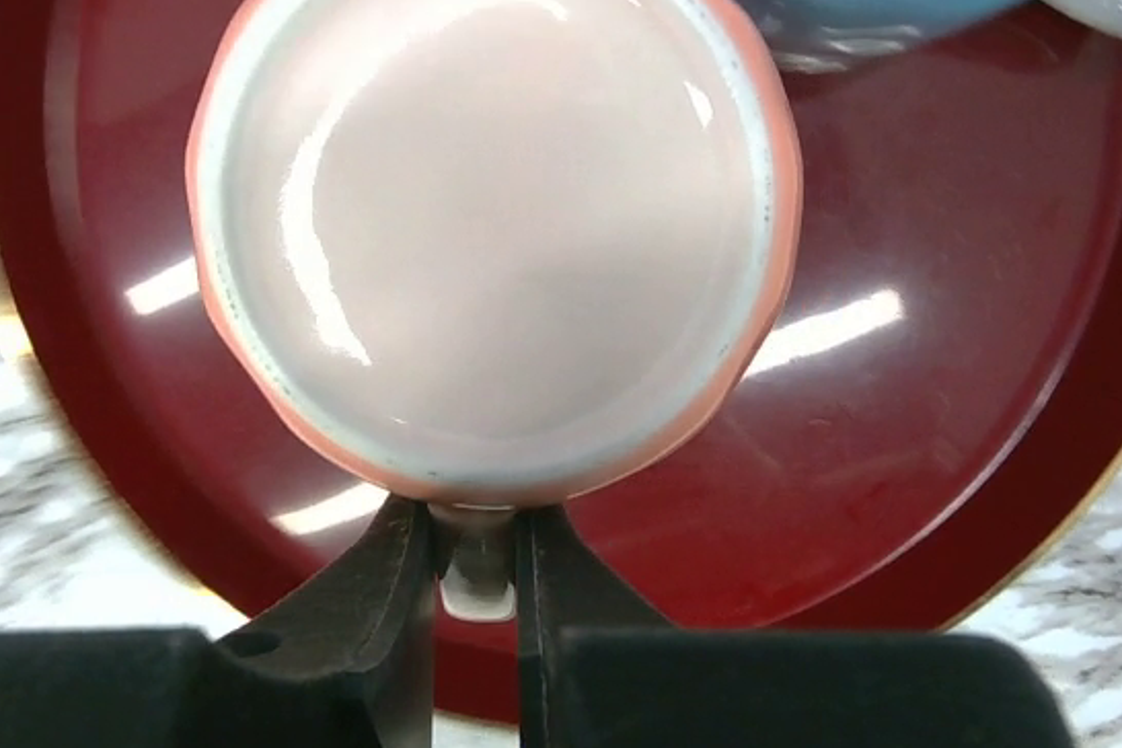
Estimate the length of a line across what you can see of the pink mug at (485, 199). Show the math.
Physical span ≈ 7.6 cm
Opposite edges: (188, 199), (800, 199)
Apparent span = 800 - 188 = 612 px
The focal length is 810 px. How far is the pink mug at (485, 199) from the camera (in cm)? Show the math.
Depth = focal length · physical span / apparent span = 810 · 7.6 / 612 = 10.1 cm
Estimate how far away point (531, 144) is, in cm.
9.8
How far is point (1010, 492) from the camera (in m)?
0.212
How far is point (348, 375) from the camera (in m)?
0.103
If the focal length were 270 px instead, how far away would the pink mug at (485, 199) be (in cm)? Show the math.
Depth = focal length · physical span / apparent span = 270 · 7.6 / 612 = 3.4 cm
